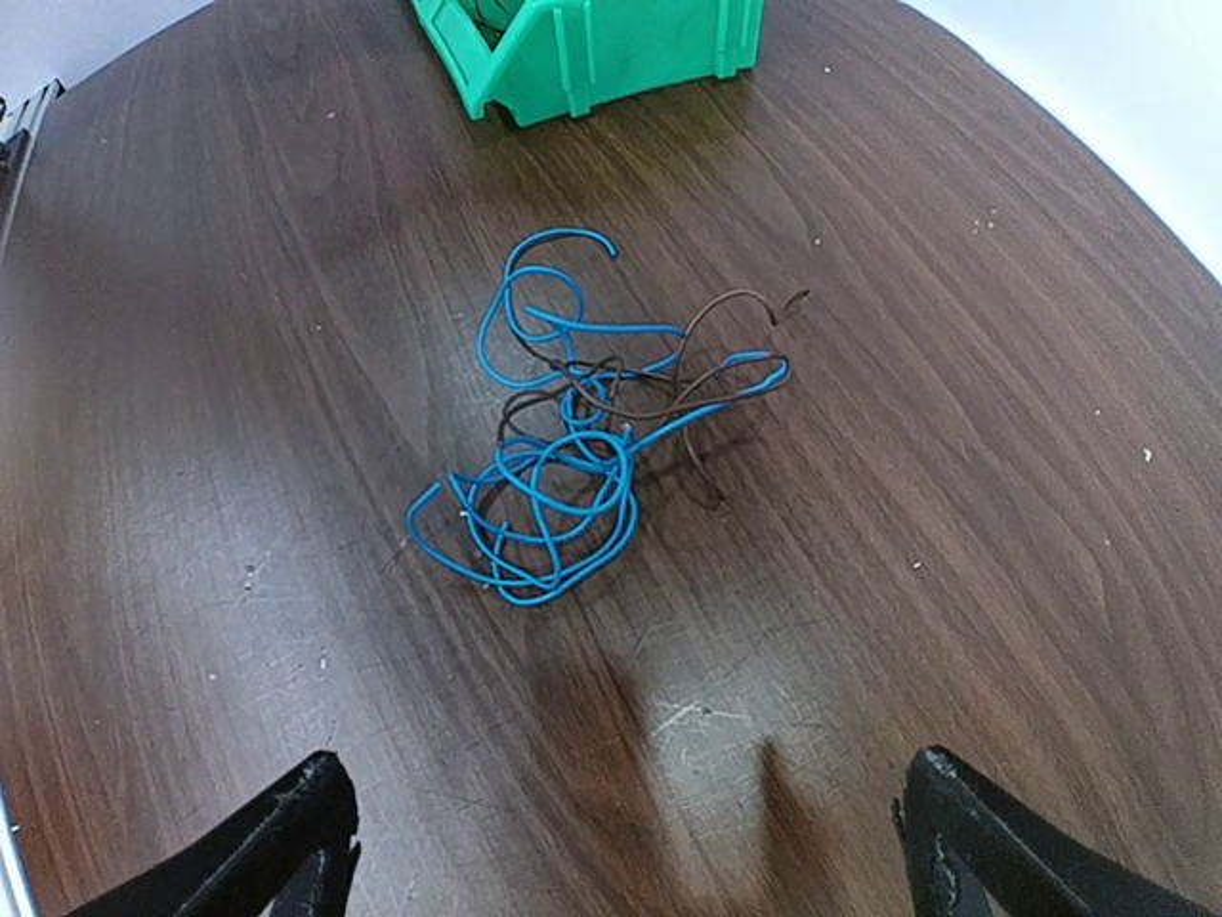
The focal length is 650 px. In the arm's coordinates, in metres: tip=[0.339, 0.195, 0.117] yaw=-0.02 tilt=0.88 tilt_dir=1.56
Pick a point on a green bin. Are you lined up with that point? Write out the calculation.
Green bin: pixel (548, 58)
Where the gripper would land if lowered vertically: (636, 778)
Offset right in the image ≈ -0.034 m
Offset up in the image ≈ 0.301 m
Image right, in the arm's axes = (cos(yaw), sin(yaw)) = (cos(-0.02), sin(-0.02)) = (1.000, -0.020)
Image up, in the arm's axes = (-sin(yaw), cos(yaw)) = (0.020, 1.000)
Move = offset right × image right + offset up × image up = -0.034 × (1.000, -0.020) + 0.301 × (0.020, 1.000) = (-0.028, 0.302) m
New position = tip + move = (0.339, 0.195) + (-0.028, 0.302) = (0.311, 0.497) m
Distance to move = √((-0.028)² + 0.302²) = 0.303 m
Lined up (within 0.02 m)? 0.303 ≥ 0.02, so no
